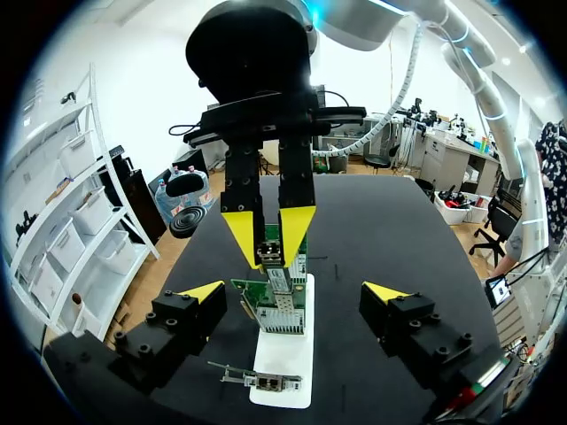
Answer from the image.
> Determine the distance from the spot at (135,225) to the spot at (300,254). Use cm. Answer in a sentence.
I get 154 cm.
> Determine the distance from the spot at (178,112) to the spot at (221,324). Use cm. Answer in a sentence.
I get 286 cm.
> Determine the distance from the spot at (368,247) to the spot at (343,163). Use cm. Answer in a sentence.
I get 209 cm.
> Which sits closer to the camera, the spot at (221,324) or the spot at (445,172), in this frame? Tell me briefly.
Looks like the spot at (221,324).
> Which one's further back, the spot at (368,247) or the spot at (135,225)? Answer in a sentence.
The farther one is the spot at (135,225).
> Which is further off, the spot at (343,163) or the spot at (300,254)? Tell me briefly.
Looks like the spot at (343,163).
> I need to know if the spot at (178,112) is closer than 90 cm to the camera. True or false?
False
